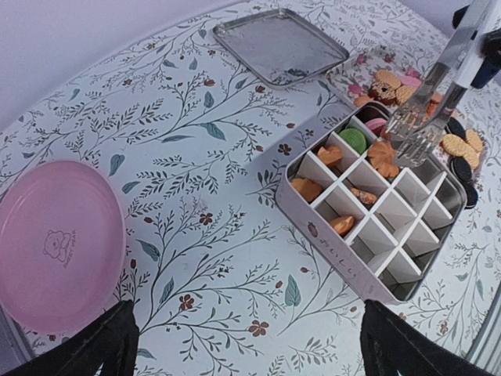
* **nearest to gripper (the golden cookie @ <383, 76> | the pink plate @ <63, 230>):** the pink plate
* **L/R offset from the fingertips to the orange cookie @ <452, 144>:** right 33.0 cm
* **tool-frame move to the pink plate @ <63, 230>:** left 21.3 cm, down 7.0 cm, forward 14.3 cm
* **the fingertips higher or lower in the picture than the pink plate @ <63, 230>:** lower
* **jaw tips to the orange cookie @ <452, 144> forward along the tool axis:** 27.5 cm
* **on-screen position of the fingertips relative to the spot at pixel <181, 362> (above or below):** above
